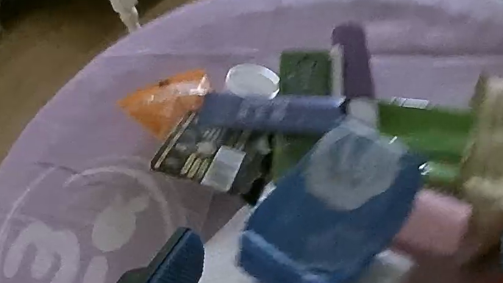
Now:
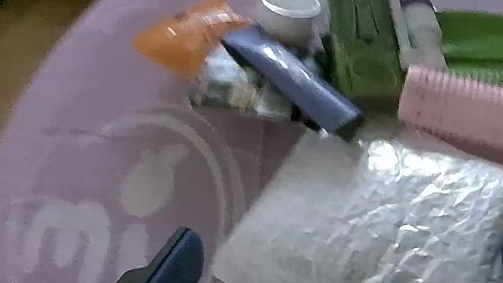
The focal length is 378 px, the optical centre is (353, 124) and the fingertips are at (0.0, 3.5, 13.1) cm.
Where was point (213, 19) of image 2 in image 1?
[183, 93]
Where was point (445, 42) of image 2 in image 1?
[380, 135]
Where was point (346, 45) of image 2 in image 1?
[285, 135]
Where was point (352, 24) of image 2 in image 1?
[294, 113]
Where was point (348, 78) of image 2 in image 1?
[282, 165]
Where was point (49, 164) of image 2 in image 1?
[38, 190]
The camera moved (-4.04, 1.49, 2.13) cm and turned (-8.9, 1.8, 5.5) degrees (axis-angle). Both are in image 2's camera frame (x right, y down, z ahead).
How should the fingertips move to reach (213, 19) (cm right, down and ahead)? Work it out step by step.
Same point in image 1: (183, 93)
Lens distortion: large, but it mostly cancels out here
Corrected for the turn = (183, 93) rotated by (8.9, -1.8, -5.5) degrees = (159, 50)
Shift in x = 159 - 213 = -54 px
Pixels from centre = 159 - 353 = -194 px
Depth = (focal length · move right - pixels from centre · move ahead) / shift = (378 · (-4.04) - (-194) · 2.13) / (-54) = (-1527.12 - (-413.22)) / (-54) = -1113.9 / (-54) = 20.6 cm
Right of the camera ≈ -8.3 cm
Down from the camera ≈ -6.2 cm
From the fingertips = (right, down, depth) - fingertips = (-8.3, -6.2, 20.6) - (0.0, 3.5, 13.1) = (-8.3, -9.7, 7.5) cm
Would the fingertips close on that exact spot? no
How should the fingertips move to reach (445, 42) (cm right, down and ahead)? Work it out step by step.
Same point in image 1: (380, 135)
Lens distortion: small
Corrected for the turn = (380, 135) rotated by (8.9, -1.8, -5.5) degrees = (366, 74)
Shift in x = 366 - 445 = -79 px
Pixels from centre = 366 - 353 = 13 px
Depth = (focal length · move right - pixels from centre · move ahead) / shift = (378 · (-4.04) - 13 · 2.13) / (-79) = (-1527.12 - 27.69) / (-79) = -1554.81 / (-79) = 19.7 cm
Right of the camera ≈ 5.0 cm
Down from the camera ≈ -4.4 cm
From the fingertips = (right, down, depth) - fingertips = (5.0, -4.4, 19.7) - (0.0, 3.5, 13.1) = (5.0, -7.9, 6.6) cm
Would the fingertips close on that exact spot? no
